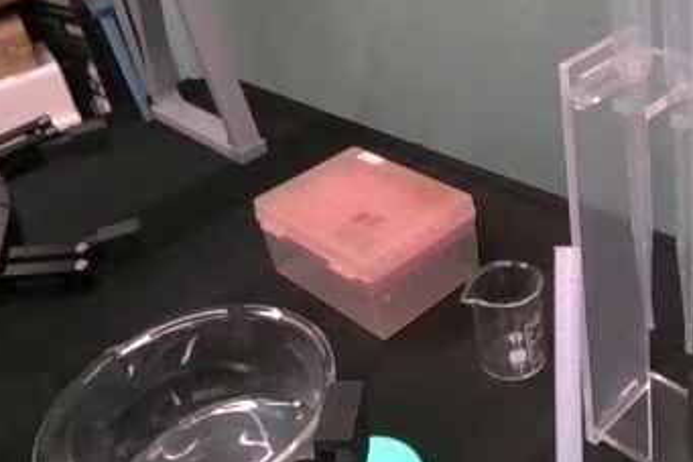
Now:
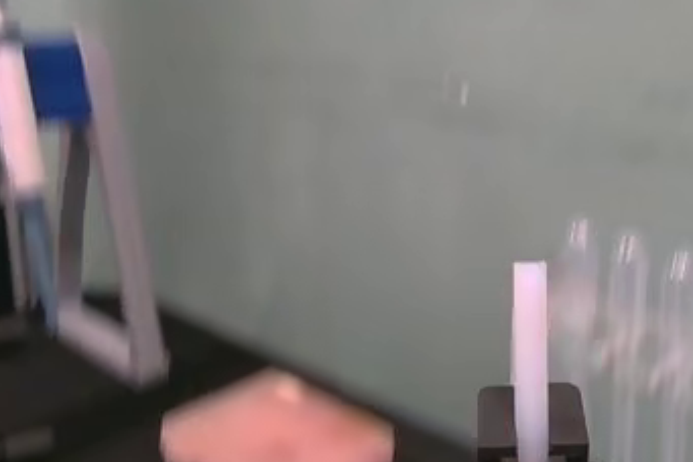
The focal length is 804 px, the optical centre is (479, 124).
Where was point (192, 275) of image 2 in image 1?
[292, 58]
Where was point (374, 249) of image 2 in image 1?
[460, 16]
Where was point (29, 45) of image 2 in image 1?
out of view
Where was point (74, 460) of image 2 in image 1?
[188, 237]
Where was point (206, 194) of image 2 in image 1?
out of view
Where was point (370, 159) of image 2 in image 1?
out of view
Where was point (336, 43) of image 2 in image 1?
out of view
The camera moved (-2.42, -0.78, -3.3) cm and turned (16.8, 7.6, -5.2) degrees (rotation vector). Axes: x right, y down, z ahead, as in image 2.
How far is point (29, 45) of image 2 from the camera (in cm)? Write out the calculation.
In image 1: out of view, so can't triangulate
Depth by eye ≈ 59.2 cm
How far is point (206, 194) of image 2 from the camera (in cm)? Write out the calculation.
In image 1: out of view, so can't triangulate
Depth by eye ≈ 120.1 cm
